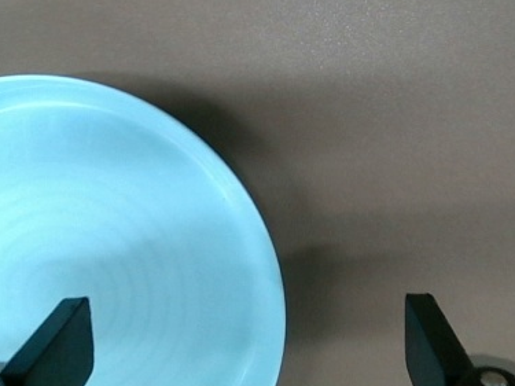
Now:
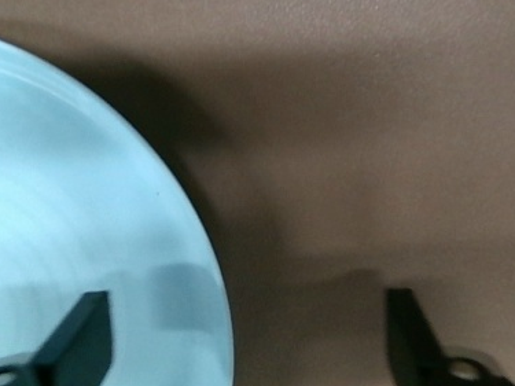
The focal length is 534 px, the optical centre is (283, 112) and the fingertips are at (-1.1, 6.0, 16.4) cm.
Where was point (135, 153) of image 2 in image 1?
[208, 166]
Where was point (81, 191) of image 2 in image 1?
[165, 195]
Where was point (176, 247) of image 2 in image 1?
[239, 236]
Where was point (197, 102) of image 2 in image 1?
[250, 126]
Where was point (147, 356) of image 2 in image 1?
[215, 320]
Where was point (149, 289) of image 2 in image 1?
[216, 266]
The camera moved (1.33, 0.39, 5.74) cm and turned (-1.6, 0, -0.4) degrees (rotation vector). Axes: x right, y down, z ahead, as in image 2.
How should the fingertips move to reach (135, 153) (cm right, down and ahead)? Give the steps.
Same point in image 1: (208, 166)
Lens distortion: small
Without the rotation = (208, 166) rotated by (1.6, 0, 0.4) degrees = (208, 150)
Disparity in x = 208 - 135 = 73 px
Pixels from centre = 208 - 283 = -75 px
Depth = (focal length × move right - pixels from centre × move ahead) / disparity = (534 × 1.33 - (-75) × 5.74) / 73 = (710.22 - (-430.5)) / 73 = 1140.72 / 73 = 15.6 cm
Right of the camera = (x - centre x) × depth / focal length = (135 - 283) × 15.6 / 534 = -4.3 cm
Down from the camera = (y - centre y) × depth / focal length = (153 - 112) × 15.6 / 534 = 1.2 cm
From the fingertips = (right, down, depth) - fingertips = (-4.3, 1.2, 15.6) - (-1.1, 6.0, 16.4) = (-3.2, -4.8, -0.8) cm
Would the fingertips close on that exact spot? no
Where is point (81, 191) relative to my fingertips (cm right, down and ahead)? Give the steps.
Same point in image 1: (165, 195)
Lens distortion: small
Without the rotation = (165, 195) rotated by (1.6, 0, 0.4) degrees = (165, 179)
Disparity in x = 165 - 81 = 84 px
Pixels from centre = 165 - 283 = -118 px
Depth = (focal length × move right - pixels from centre × move ahead) / disparity = (534 × 1.33 - (-118) × 5.74) / 84 = (710.22 - (-677.32)) / 84 = 1387.54 / 84 = 16.5 cm
Right of the camera = (x - centre x) × depth / focal length = (81 - 283) × 16.5 / 534 = -6.2 cm
Down from the camera = (y - centre y) × depth / focal length = (191 - 112) × 16.5 / 534 = 2.4 cm
From the fingertips = (right, down, depth) - fingertips = (-6.2, 2.4, 16.5) - (-1.1, 6.0, 16.4) = (-5.1, -3.6, 0.1) cm
Would the fingertips close on that exact spot? no
